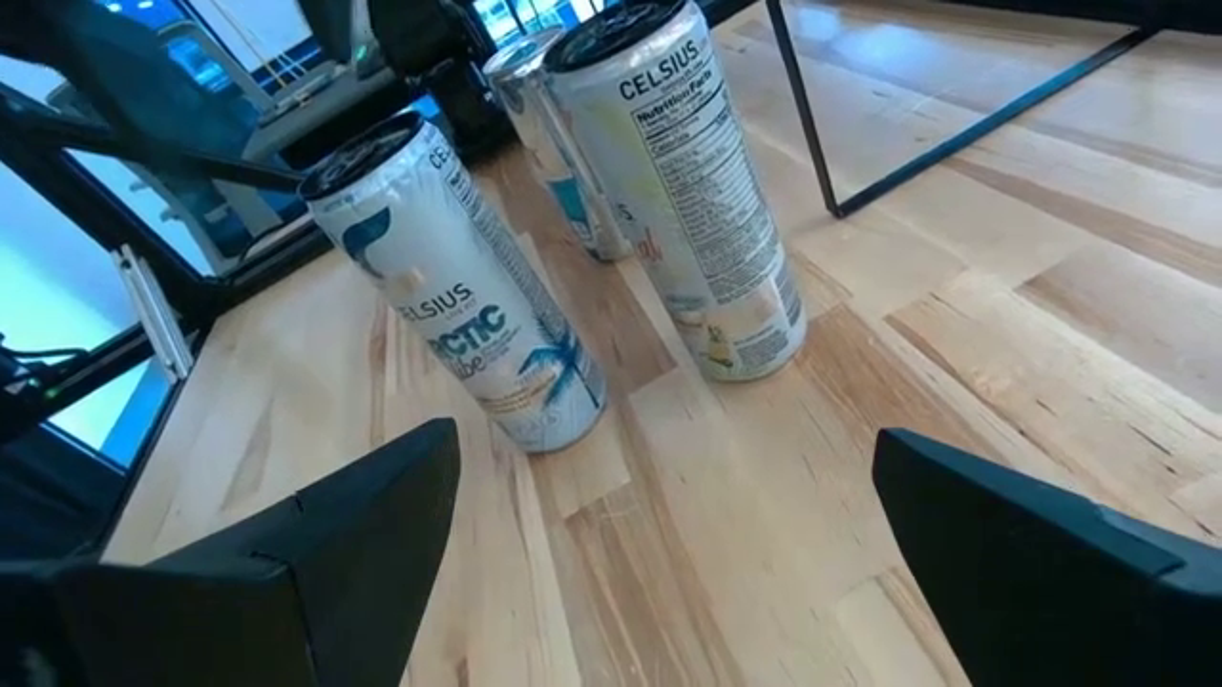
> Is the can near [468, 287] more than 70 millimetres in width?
No.
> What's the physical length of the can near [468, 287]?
It's 16.1 centimetres long.
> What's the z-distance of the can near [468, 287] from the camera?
Maybe 24.0 centimetres.
